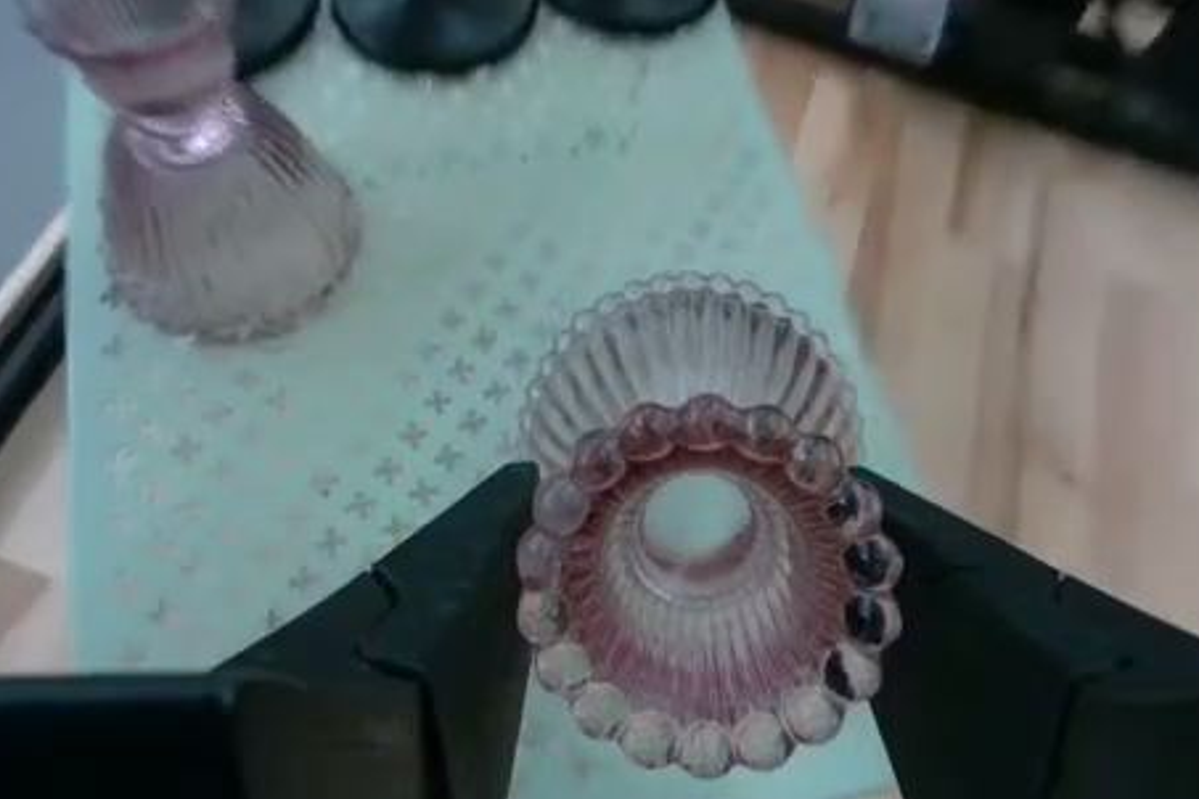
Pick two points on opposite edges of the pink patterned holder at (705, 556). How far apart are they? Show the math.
True size ≈ 3.3 cm
Edge pixels: (535, 526), (877, 526)
Apparent size = 877 − 535 = 342 px
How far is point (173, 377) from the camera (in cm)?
22.7
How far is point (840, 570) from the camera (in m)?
0.09
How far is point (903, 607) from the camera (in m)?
0.08
